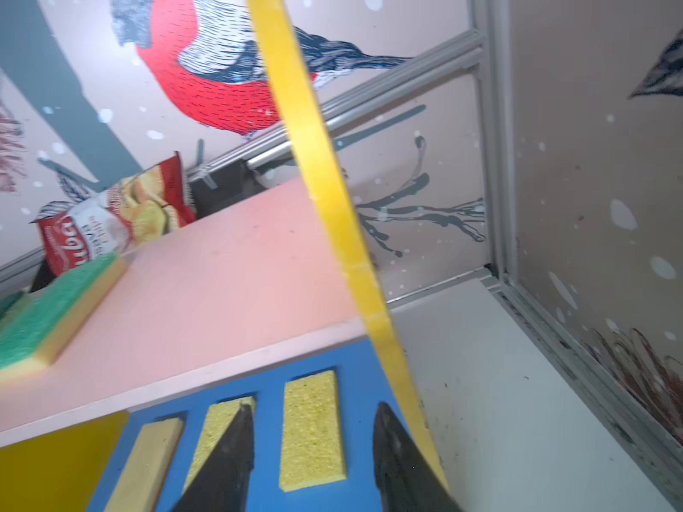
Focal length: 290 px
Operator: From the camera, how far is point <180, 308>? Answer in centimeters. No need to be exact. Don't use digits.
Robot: Nineteen centimetres.
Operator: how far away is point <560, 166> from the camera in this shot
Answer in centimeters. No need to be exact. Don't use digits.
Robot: Forty-one centimetres.
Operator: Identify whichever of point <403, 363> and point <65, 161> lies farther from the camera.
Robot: Point <65, 161>.
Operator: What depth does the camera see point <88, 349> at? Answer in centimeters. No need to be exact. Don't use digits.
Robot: Nineteen centimetres.
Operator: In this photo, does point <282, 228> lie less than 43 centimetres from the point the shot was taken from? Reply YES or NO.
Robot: YES.
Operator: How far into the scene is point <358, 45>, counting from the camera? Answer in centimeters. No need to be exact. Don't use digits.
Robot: Forty-three centimetres.
